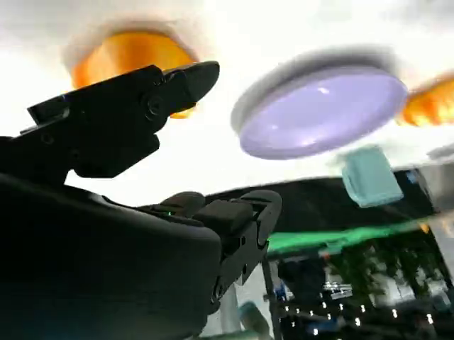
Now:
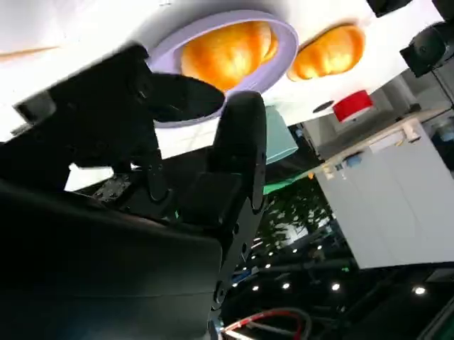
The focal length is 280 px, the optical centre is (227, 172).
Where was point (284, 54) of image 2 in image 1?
[388, 103]
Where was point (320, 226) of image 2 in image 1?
[434, 292]
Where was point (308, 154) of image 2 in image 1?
[422, 204]
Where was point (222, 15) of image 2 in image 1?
[326, 71]
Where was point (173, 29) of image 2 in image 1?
[281, 81]
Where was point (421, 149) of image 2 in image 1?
out of view
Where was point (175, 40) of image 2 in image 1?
[281, 91]
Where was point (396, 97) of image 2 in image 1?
out of view
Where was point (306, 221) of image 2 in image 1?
[413, 281]
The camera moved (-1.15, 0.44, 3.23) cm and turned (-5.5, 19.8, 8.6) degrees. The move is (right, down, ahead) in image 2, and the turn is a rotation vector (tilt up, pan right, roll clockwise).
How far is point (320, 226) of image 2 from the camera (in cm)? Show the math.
Same point in image 1: (434, 292)
Lens distortion: small
With the camera's turn undone = (434, 292) rotated by (5.5, -19.8, -8.6) degrees = (318, 225)
Disparity in x = 318 - 320 = -2 px, too small to triangulate
Estimated depth ~ 372.8 cm
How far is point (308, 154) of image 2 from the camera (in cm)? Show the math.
Same point in image 1: (422, 204)
Lens distortion: small
With the camera's turn undone = (422, 204) rotated by (5.5, -19.8, -8.6) degrees = (303, 156)
Disparity in x = 303 - 308 = -5 px, too small to triangulate
Estimated depth ~ 122.9 cm
